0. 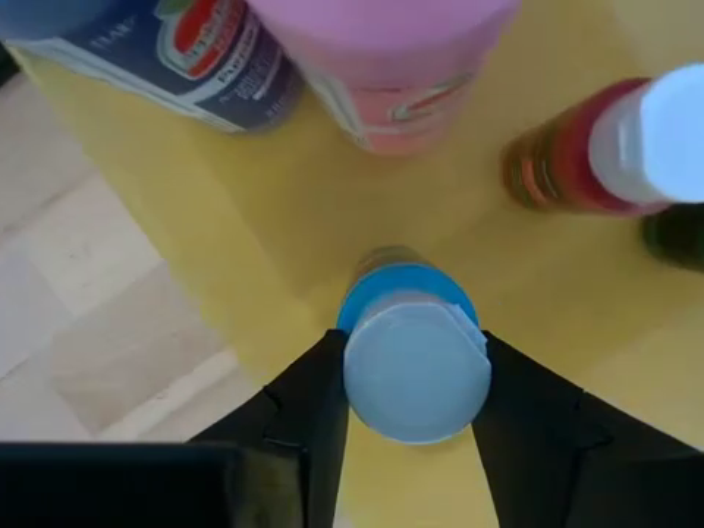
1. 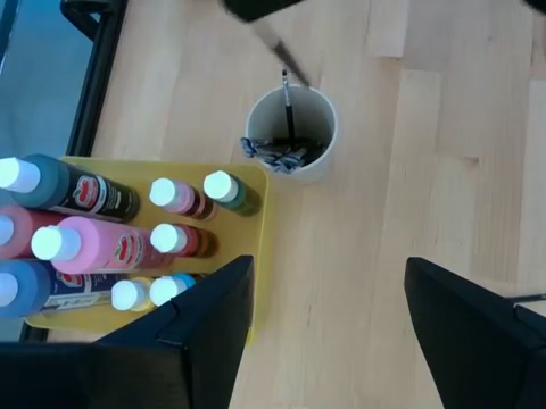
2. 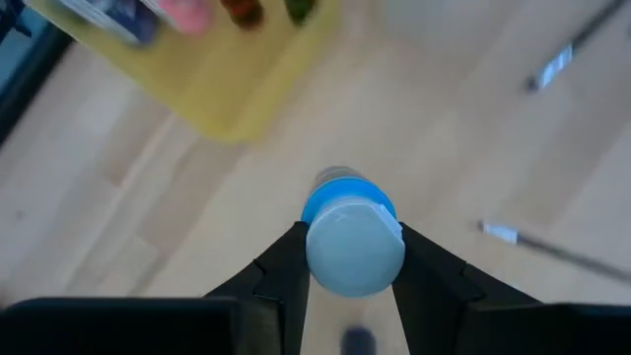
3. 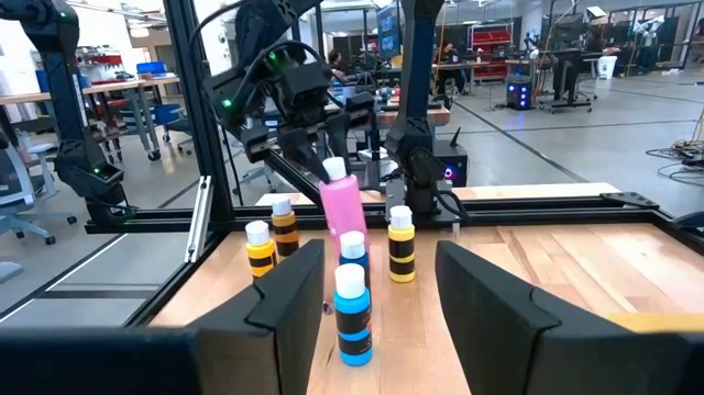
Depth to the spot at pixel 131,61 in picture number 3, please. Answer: About 4.598 m from the camera.
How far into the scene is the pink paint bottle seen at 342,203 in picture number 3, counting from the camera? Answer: Roughly 0.438 m from the viewpoint.
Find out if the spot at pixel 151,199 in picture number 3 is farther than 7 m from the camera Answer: no
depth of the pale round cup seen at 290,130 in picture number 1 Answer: The pale round cup seen at 290,130 in picture number 1 sits about 0.369 m away.
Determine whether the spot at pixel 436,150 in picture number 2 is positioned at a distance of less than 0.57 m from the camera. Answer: yes
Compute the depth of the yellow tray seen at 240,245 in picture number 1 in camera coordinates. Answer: Maybe 0.433 m.
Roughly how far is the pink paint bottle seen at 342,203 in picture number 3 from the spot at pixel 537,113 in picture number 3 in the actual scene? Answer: That's roughly 5.691 m.
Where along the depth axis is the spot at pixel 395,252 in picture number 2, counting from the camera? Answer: 0.089 m.
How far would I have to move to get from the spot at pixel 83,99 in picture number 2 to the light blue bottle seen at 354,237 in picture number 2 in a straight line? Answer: The distance is about 0.398 m.
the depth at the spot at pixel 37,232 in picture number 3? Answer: Close to 2.630 m.
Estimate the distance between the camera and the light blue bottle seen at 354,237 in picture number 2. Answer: Around 0.086 m.
